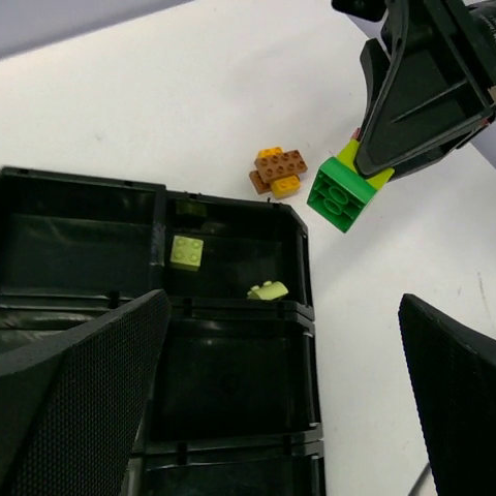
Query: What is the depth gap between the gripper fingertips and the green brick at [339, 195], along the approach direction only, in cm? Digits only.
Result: 8.7
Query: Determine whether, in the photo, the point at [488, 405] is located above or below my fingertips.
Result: below
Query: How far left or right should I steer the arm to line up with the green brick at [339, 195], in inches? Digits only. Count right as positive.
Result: 1.1
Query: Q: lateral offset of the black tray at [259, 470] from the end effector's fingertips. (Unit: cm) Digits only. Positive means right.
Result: -3.3
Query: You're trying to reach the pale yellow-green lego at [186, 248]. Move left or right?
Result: left
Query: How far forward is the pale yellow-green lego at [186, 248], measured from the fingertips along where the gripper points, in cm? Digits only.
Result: 20.3
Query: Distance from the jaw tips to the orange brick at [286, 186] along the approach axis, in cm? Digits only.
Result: 31.3
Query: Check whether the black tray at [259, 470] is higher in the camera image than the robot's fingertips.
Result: no
